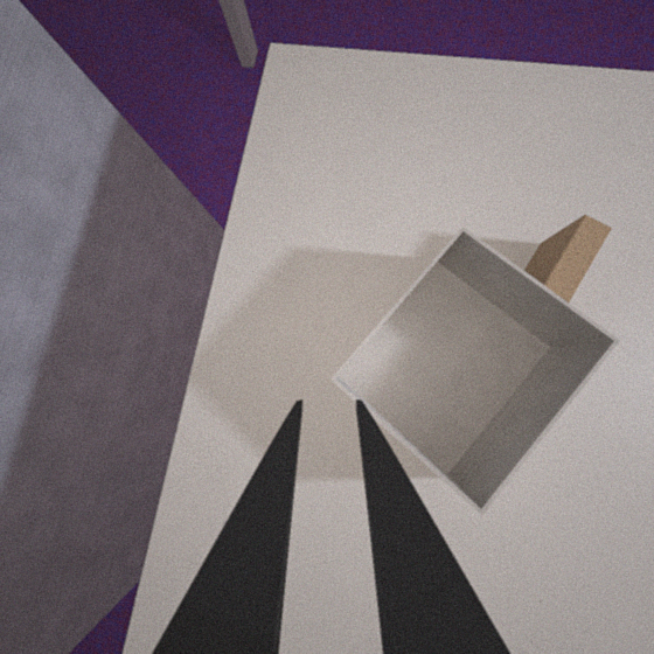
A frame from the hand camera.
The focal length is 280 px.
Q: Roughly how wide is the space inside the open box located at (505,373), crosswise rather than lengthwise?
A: roughly 11.7 cm
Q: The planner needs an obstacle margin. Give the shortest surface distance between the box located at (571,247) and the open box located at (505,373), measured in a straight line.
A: roughly 0.5 cm
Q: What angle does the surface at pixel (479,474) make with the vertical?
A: roughly 0°
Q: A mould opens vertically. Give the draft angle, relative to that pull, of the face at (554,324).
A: roughly 0°
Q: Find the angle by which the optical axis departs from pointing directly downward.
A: roughly 9°
